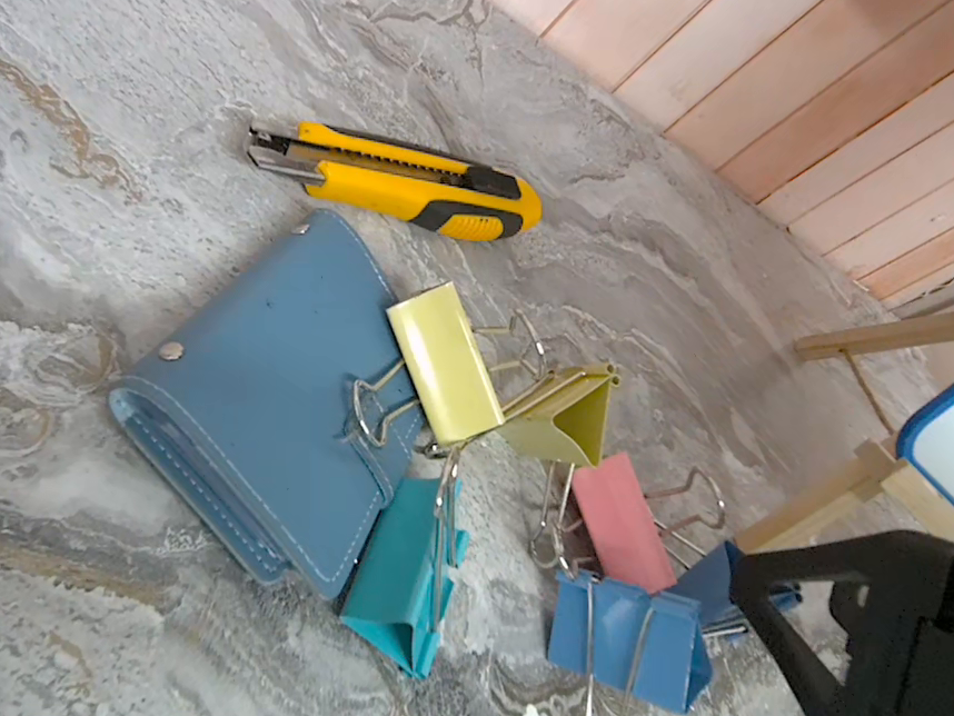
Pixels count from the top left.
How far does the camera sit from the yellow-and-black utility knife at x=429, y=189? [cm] ~30.3 cm
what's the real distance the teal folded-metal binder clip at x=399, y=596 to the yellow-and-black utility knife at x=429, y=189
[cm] ~15.5 cm
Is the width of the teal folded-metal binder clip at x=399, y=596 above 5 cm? No
